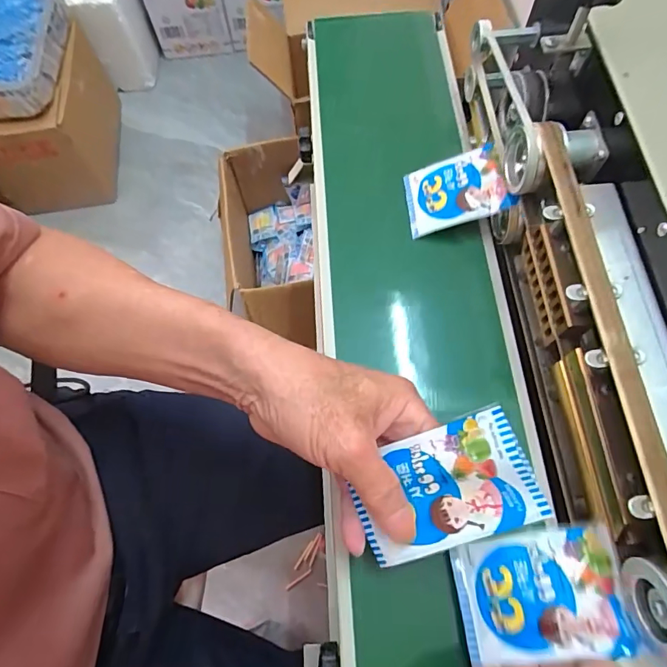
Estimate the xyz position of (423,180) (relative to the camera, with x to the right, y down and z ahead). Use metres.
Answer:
(0.080, -0.136, 0.399)

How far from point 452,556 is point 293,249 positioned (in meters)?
0.844

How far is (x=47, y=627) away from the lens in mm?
274

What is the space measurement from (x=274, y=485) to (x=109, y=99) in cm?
118.5

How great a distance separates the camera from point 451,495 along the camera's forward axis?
25.0cm

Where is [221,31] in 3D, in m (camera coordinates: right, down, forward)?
(-0.358, -0.966, 1.434)

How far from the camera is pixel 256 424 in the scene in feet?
0.891

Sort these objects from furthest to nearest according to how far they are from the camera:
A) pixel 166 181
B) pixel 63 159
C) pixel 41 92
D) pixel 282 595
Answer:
pixel 166 181 → pixel 63 159 → pixel 41 92 → pixel 282 595

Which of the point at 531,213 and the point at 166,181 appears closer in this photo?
the point at 531,213

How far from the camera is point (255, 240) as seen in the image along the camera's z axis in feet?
3.600

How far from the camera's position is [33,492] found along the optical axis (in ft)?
0.794

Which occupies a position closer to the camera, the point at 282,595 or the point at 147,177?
the point at 282,595

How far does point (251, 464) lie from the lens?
0.476m

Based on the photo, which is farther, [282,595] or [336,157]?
[282,595]

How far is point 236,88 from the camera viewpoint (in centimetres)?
145.9

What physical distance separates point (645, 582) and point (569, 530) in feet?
0.144

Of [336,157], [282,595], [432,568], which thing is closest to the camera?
[432,568]

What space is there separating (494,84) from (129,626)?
57.0 cm

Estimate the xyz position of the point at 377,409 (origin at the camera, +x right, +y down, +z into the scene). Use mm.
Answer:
(25, 43, 252)

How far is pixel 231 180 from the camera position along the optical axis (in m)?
1.018

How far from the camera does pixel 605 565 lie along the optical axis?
0.262 m

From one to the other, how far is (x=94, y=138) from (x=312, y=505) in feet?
3.659

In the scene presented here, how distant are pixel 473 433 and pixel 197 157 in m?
1.283
